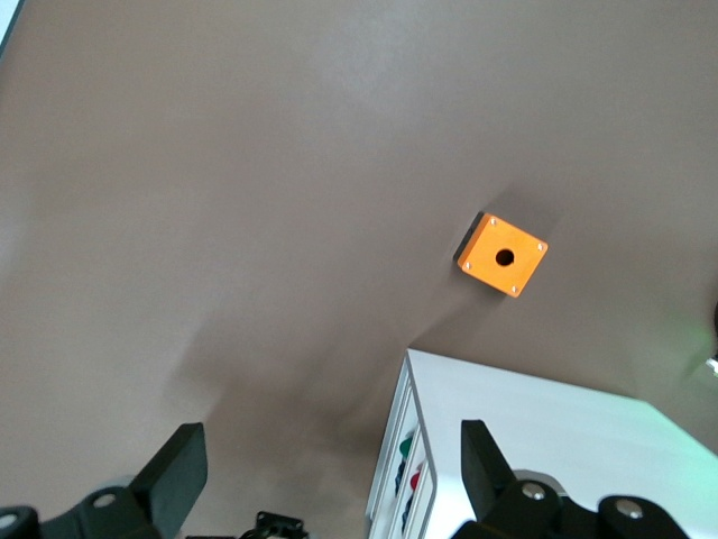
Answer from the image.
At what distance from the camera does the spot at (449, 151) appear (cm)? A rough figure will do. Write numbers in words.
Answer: Fifty-four centimetres
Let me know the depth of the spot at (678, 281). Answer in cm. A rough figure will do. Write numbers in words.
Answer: Fifty-seven centimetres
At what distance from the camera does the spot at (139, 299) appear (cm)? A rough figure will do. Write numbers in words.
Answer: Sixty centimetres
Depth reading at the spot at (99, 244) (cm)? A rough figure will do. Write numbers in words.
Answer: Fifty-eight centimetres
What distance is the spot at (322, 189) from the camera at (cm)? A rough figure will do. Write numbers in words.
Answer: Fifty-five centimetres
